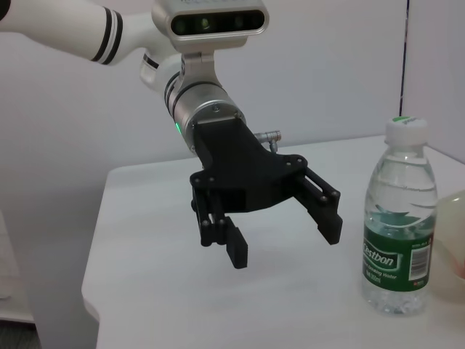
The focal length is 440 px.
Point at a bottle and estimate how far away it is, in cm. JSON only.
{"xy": [399, 226], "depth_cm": 37.3}
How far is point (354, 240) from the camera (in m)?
0.539
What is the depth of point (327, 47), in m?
0.837
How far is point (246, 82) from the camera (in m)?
0.840
